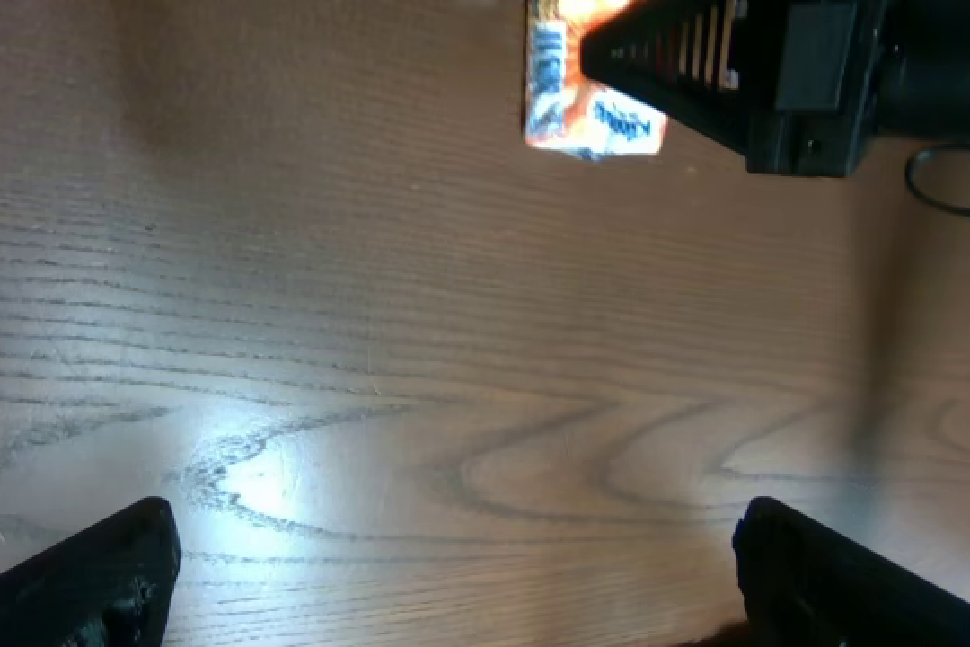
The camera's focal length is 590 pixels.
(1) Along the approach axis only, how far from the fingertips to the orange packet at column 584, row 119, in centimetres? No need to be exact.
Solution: 19 cm.
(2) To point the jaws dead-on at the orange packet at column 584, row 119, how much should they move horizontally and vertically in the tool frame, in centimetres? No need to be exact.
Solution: 6 cm to the right, then 4 cm up.
